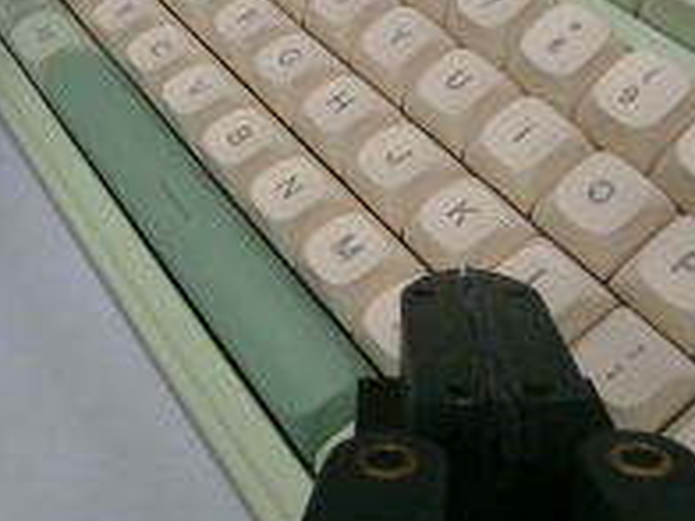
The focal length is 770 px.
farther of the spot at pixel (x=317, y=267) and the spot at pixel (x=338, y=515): spot at pixel (x=317, y=267)
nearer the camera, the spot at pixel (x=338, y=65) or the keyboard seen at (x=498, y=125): keyboard seen at (x=498, y=125)
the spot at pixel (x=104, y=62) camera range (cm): 18.7
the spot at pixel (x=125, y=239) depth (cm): 16.0
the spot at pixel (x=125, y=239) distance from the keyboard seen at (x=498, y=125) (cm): 7.8
